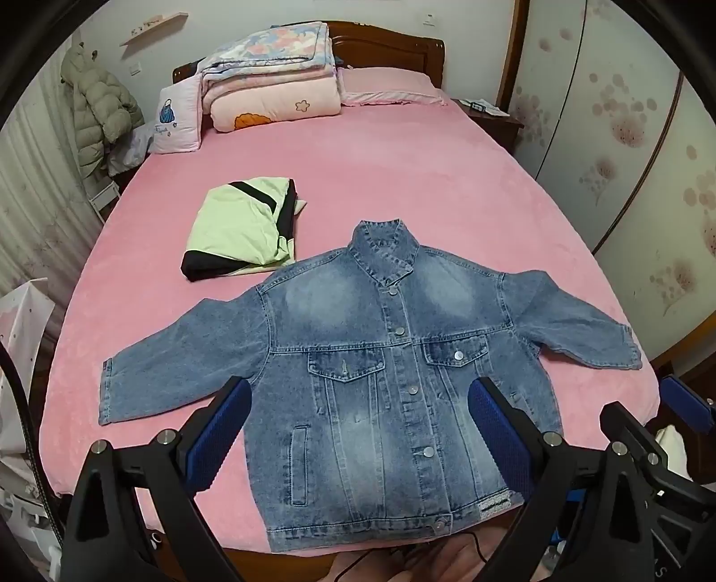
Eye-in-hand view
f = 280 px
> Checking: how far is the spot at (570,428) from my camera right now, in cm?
36.4 cm
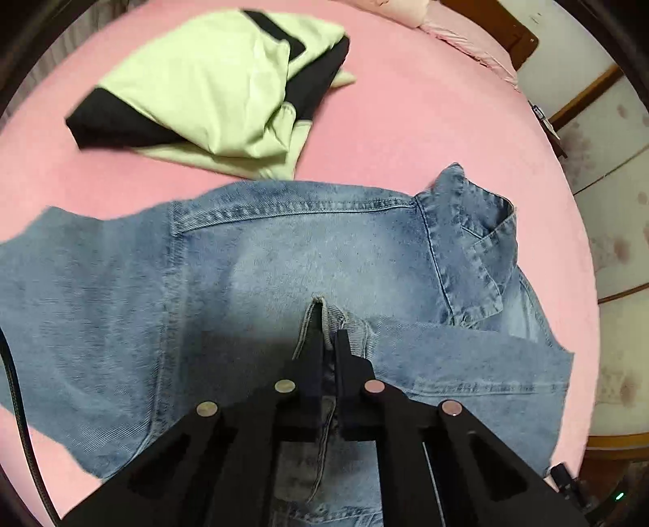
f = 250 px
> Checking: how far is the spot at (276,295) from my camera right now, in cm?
16.9 cm
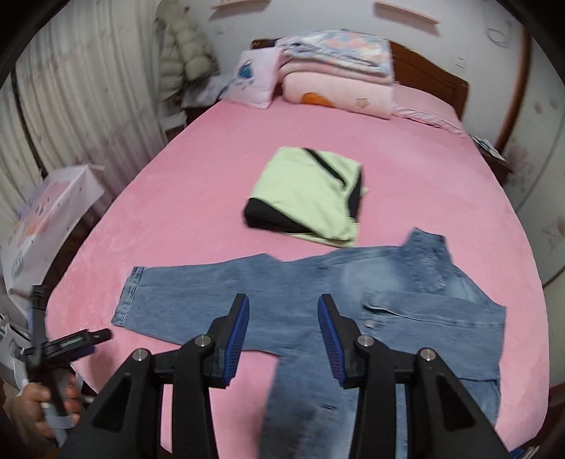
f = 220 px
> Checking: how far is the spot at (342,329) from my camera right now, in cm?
7.7 cm
